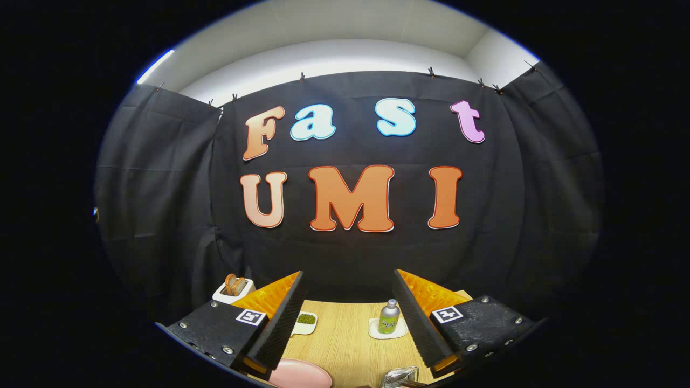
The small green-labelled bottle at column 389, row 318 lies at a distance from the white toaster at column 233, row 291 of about 21.0 in.
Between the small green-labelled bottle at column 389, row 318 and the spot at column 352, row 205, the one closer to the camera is the small green-labelled bottle at column 389, row 318.
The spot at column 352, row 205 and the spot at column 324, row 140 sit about 13.9 in from each other.
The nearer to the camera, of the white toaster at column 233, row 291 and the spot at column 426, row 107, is the white toaster at column 233, row 291.
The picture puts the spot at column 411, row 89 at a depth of 27.0 in.
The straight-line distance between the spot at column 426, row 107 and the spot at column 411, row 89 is 5.8 in.
